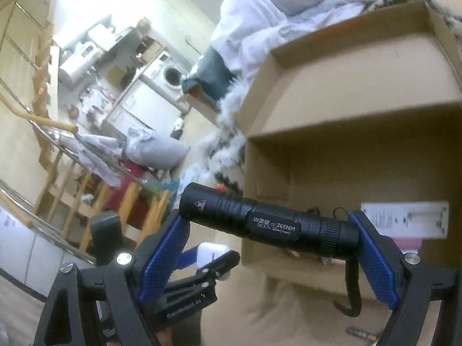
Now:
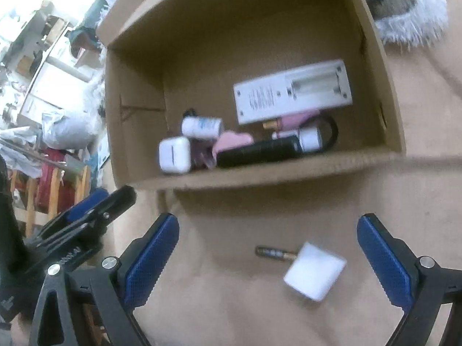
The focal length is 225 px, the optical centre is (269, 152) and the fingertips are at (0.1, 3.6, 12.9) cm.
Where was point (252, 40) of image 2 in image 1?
[379, 162]
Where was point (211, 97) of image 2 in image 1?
[335, 203]
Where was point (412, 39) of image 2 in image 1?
out of view
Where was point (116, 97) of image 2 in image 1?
[252, 184]
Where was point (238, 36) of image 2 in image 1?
[366, 153]
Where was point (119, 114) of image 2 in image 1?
[254, 201]
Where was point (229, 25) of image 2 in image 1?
[360, 141]
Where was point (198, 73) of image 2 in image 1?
[325, 174]
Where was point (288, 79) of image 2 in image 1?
[406, 210]
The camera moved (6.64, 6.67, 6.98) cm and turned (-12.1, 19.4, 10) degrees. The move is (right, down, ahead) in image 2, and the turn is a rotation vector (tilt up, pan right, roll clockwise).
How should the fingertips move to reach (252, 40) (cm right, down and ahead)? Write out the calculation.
Match in image 1: (379, 162)
Lens distortion: too large to triangulate
Estimated depth ~ 24.9 cm
Right of the camera ~ -2.1 cm
Down from the camera ~ -13.7 cm
From the fingertips = (right, down, depth) - fingertips = (-2.1, -13.7, 24.9) - (0.1, 3.6, 12.9) = (-2.2, -17.3, 12.0) cm
Between the fingers? no
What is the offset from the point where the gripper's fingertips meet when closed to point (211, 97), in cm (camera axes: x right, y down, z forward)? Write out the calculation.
Match in image 1: (335, 203)
Lens distortion: too large to triangulate
Estimated depth ~ 27.7 cm
Right of the camera ~ -7.6 cm
Down from the camera ~ -7.1 cm
From the fingertips = (right, down, depth) - fingertips = (-7.6, -7.1, 27.7) - (0.1, 3.6, 12.9) = (-7.7, -10.7, 14.8) cm
Between the fingers? no
